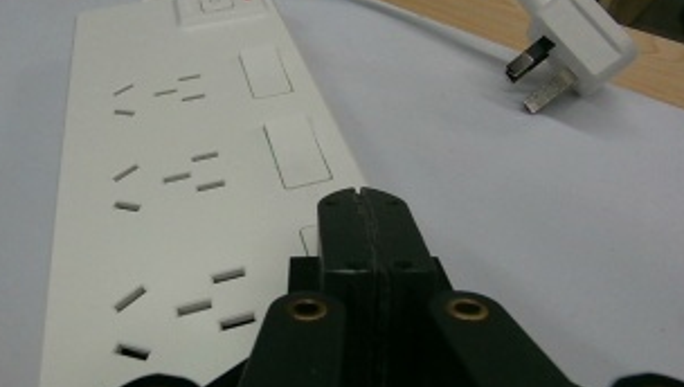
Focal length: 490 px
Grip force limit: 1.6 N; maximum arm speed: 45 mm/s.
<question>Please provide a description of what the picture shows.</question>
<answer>A black gripper is positioned over a white power strip on a pale surface, with a white plug lying nearby at the upper right.</answer>
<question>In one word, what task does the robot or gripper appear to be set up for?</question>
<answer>Plugging</answer>
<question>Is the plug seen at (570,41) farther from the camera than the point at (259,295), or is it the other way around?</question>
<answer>the plug seen at (570,41)</answer>
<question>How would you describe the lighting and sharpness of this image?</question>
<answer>The image is rather dim and slightly soft, with low resolution.</answer>
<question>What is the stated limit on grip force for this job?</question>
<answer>1.6 N</answer>
